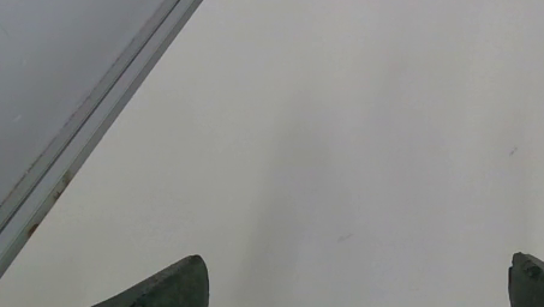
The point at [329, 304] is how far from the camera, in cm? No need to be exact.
About 25 centimetres from the camera.
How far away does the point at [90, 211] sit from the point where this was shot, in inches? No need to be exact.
Close to 12 inches.
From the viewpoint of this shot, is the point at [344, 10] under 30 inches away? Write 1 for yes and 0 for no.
1
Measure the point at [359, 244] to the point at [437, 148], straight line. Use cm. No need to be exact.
Around 8 centimetres, point to point.
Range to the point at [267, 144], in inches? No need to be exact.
It's 12 inches away.
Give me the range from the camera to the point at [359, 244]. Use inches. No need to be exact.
That's 10 inches.
